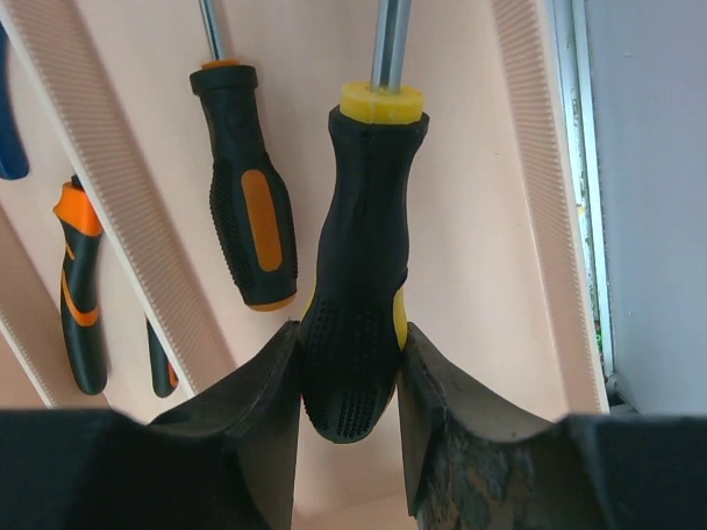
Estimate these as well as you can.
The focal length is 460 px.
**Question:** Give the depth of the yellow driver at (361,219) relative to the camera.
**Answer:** Approximately 0.107 meters

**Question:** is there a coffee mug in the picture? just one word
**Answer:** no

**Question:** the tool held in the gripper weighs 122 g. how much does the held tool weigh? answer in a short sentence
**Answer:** the held tool weighs 122 g.

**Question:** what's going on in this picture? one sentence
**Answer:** a dark gripper is holding a tool with a black and yellow handle and a metal shaft over a pale, divided tray where other black and orange handled tools are lying.

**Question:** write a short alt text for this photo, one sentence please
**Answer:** a gripper holding a black and yellow screwdriver-like tool above a pale tray with other hand tools.

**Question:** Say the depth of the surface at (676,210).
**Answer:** Approximately 0.347 meters

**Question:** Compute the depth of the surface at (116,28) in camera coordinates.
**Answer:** Approximately 0.174 meters

